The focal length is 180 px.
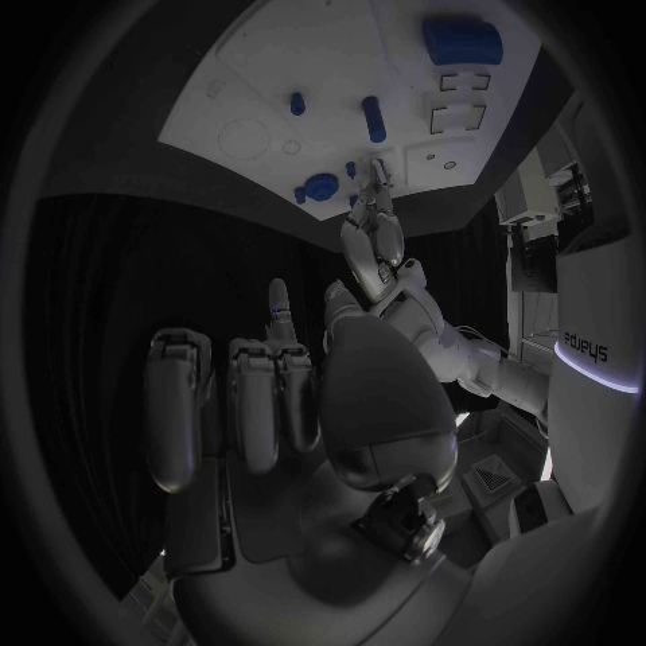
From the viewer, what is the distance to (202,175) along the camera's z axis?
201mm

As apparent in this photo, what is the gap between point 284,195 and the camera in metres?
0.309

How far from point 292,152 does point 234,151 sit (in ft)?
0.256

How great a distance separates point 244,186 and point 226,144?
0.317ft

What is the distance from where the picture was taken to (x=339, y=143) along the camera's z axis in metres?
0.199

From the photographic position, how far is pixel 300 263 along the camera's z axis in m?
0.857

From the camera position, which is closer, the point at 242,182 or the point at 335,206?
the point at 242,182

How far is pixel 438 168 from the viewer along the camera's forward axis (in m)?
0.232

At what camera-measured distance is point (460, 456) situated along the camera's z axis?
1723 mm

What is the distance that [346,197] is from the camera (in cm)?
35.0

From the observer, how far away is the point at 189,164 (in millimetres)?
171

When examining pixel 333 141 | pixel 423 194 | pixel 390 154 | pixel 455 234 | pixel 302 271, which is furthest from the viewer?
pixel 455 234

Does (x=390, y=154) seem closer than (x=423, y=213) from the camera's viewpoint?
Yes

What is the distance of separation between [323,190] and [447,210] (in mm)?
404

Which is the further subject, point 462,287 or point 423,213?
point 462,287

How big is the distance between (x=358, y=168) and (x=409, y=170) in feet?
0.301

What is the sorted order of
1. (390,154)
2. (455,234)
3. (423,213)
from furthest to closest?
(455,234) → (423,213) → (390,154)

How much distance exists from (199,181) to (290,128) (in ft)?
0.510

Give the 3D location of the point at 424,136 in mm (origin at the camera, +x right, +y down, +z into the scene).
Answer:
(149, -209, 176)

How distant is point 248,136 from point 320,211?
267 mm

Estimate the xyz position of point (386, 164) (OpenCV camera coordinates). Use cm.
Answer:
(11.1, -20.5, 23.9)

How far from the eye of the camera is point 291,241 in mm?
791

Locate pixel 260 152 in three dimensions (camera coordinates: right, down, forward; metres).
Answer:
(-0.077, -0.180, 0.192)
